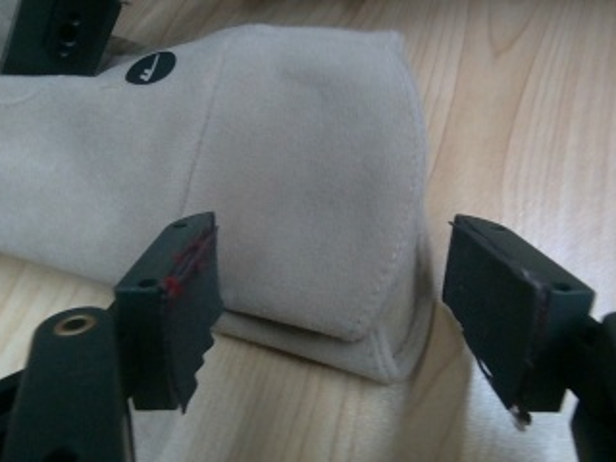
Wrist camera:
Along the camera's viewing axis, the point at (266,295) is 9.2 centimeters out.
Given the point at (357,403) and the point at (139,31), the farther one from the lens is the point at (139,31).
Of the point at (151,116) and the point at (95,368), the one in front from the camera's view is the point at (95,368).
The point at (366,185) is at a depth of 9.3 centimeters.
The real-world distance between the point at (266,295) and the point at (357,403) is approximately 3.5 centimeters.
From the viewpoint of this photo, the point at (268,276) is 9.3 centimeters away.
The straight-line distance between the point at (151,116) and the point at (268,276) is 5.1 centimeters.
